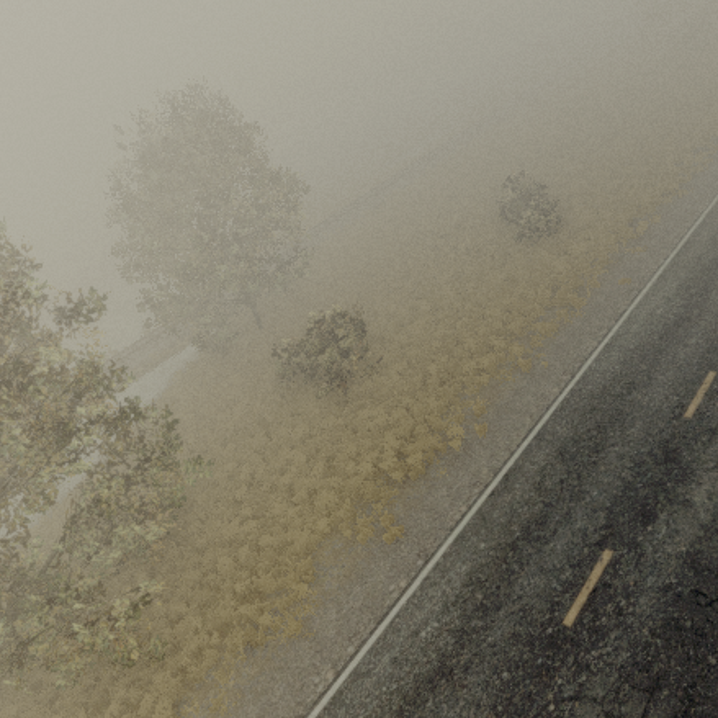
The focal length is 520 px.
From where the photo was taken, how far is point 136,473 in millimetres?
13716

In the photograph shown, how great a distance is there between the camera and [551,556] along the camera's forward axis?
1328 centimetres

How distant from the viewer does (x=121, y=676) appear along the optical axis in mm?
14474

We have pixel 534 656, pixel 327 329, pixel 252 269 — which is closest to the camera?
pixel 534 656

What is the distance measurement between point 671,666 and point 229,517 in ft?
45.0

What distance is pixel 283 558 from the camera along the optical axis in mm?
16440

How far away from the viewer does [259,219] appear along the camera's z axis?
1164 inches

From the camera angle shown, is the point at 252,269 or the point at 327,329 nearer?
the point at 327,329

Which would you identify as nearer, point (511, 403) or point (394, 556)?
point (394, 556)

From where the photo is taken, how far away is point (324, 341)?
22.6 meters

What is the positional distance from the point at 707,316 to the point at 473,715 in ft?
50.7

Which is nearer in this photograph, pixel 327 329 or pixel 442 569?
pixel 442 569

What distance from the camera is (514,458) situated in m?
16.6

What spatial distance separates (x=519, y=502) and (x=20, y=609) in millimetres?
13817

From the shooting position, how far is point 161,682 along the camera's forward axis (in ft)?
43.9

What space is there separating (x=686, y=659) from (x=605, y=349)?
443 inches

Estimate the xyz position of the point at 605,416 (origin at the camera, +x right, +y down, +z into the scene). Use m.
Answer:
(7.51, 1.78, 16.75)

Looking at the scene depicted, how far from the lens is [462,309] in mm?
25914

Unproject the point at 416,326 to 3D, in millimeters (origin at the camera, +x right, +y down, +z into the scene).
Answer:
(2656, -1554, 25532)

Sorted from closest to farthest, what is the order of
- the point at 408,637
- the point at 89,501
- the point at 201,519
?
the point at 408,637, the point at 89,501, the point at 201,519
